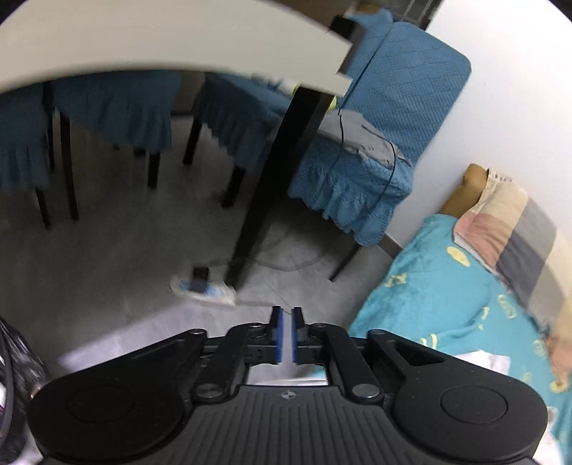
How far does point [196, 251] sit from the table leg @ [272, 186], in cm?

About 37.7 centimetres.

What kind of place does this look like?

A room in a home

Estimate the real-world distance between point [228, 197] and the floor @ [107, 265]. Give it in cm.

48.2 centimetres or so.

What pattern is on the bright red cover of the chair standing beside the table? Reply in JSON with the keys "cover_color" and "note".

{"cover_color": "blue", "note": "The chair's cover is blue, not bright red, and it looks mostly plain."}

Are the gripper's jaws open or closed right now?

Nearly closed, with a narrow gap

